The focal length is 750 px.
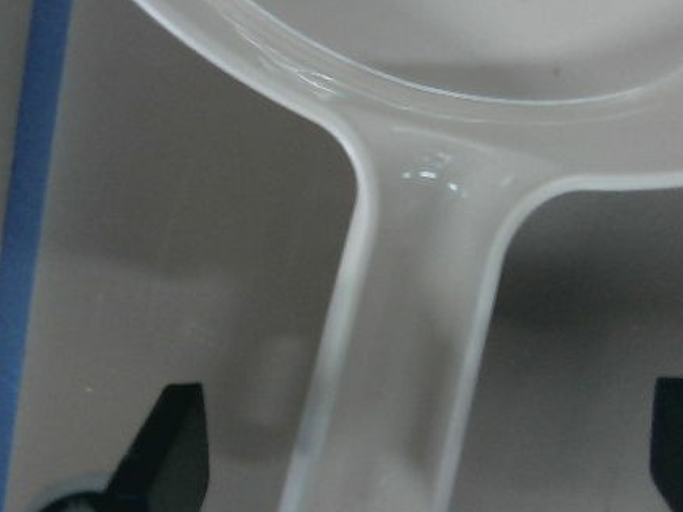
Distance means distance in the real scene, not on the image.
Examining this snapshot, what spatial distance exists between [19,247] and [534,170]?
0.144 metres

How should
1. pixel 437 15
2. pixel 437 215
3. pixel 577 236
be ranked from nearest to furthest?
pixel 437 215 < pixel 437 15 < pixel 577 236

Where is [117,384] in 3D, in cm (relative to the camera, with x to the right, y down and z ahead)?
(-6.6, 3.8, 22.5)

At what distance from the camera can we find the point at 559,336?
0.743 ft

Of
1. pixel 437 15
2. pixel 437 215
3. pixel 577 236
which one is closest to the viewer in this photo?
pixel 437 215

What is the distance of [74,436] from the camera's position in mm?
229

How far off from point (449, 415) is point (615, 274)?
0.078m

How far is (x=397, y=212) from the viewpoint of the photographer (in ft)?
0.542

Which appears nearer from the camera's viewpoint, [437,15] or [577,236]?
[437,15]

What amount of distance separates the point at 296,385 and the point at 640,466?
113mm

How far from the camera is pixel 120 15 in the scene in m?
0.200

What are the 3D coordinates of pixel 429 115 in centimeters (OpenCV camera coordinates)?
(2.3, -3.6, 19.0)

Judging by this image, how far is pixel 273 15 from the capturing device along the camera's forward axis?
19.5 centimetres

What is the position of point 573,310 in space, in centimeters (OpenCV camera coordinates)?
(7.1, 1.7, 22.5)

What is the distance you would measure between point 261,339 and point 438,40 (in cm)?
10.0

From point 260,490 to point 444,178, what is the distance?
123 mm

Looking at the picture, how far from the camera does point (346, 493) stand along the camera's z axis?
17.4cm

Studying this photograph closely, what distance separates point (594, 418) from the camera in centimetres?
23.4

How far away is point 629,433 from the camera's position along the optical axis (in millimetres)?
235

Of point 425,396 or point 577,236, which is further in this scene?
point 577,236

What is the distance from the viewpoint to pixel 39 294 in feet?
0.716

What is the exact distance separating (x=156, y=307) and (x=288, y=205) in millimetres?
49

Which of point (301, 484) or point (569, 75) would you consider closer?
point (301, 484)
